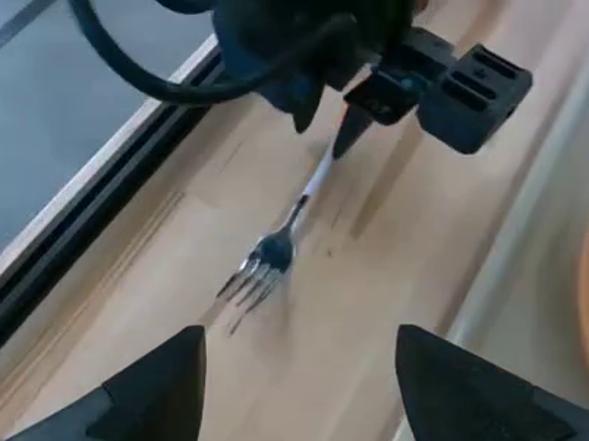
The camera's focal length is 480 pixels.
distance from camera to the fork @ (283, 248) (mm)	297
